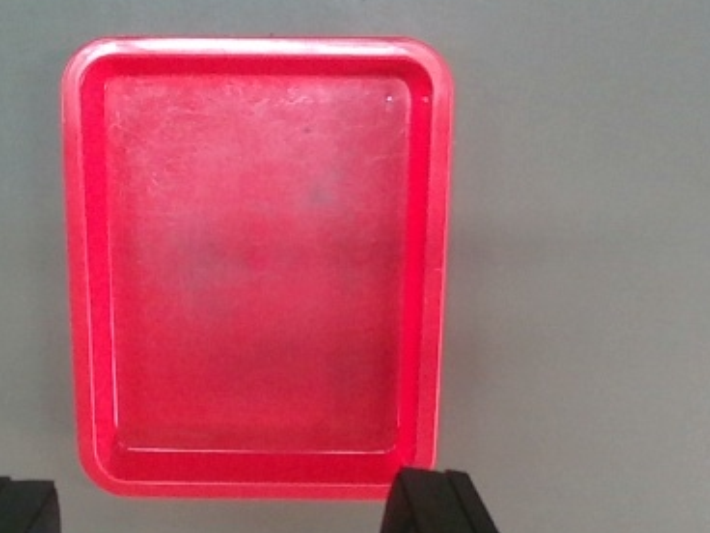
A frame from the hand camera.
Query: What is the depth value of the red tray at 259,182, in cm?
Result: 54.3
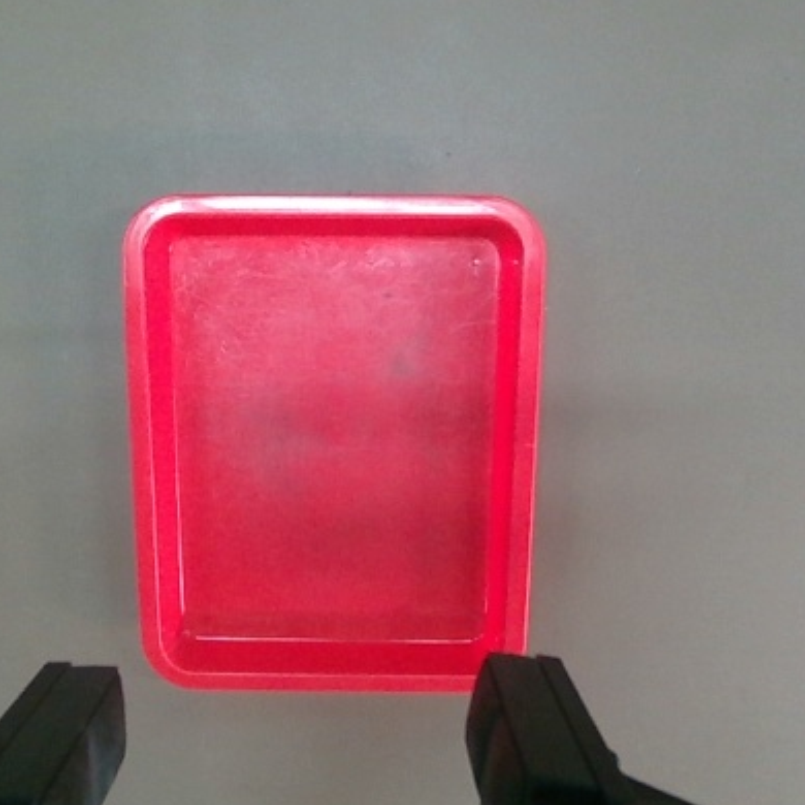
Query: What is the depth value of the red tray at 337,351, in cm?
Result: 54.0
